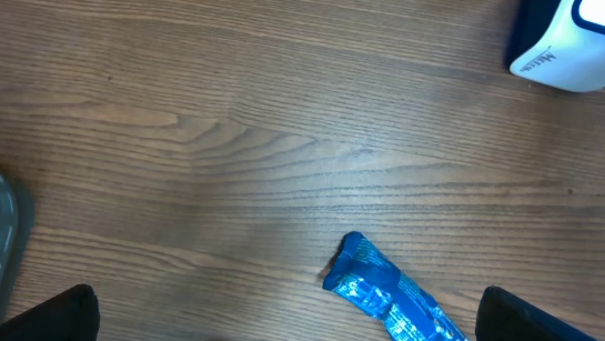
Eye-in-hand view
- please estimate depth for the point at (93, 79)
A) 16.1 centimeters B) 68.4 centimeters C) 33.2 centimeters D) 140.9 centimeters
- C
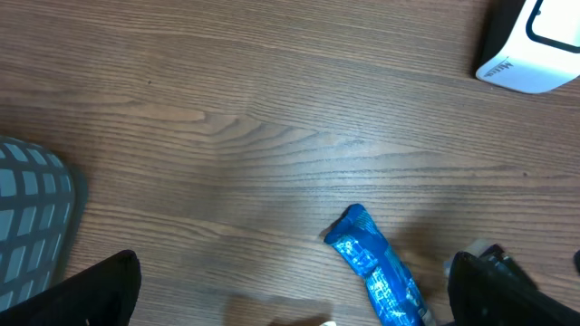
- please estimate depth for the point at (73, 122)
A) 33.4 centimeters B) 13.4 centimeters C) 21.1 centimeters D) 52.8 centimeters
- A
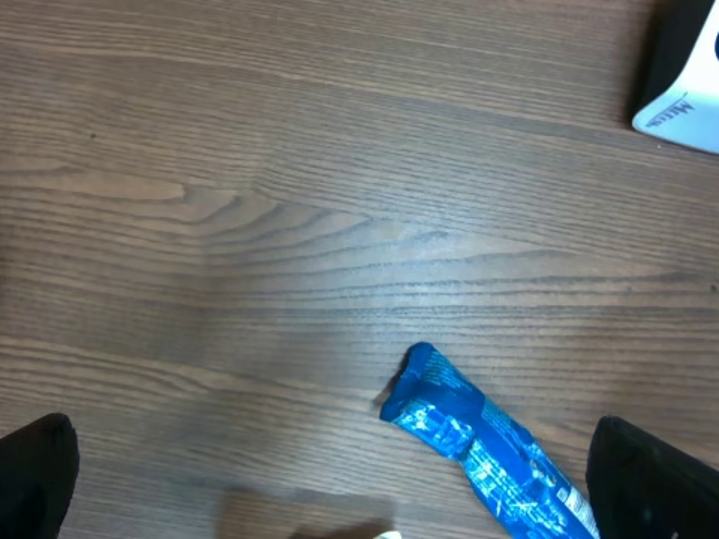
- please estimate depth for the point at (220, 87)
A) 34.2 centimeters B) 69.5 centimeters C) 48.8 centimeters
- A
